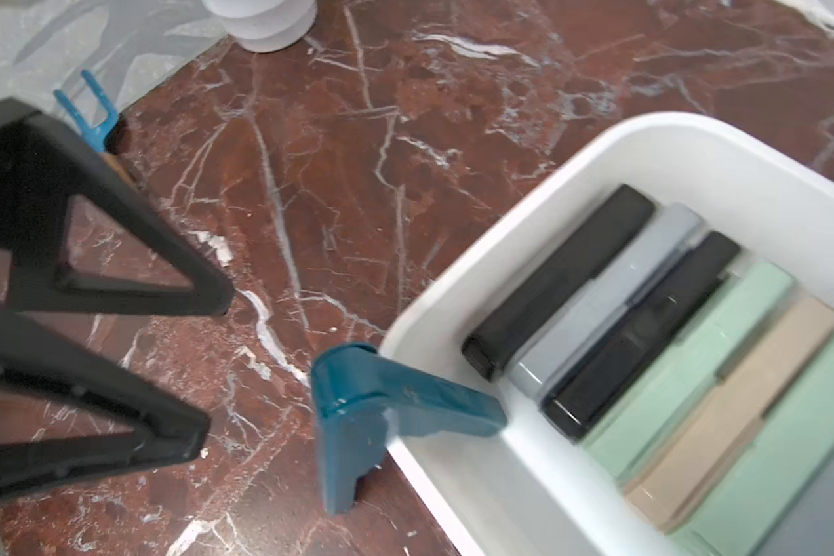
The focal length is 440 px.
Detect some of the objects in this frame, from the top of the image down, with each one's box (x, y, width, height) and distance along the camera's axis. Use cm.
gray plastic clip: [509, 204, 194, 198]; 26.0 cm
light green plastic clip: [582, 261, 211, 225]; 23.5 cm
dark teal plastic clip: [310, 344, 197, 170]; 16.3 cm

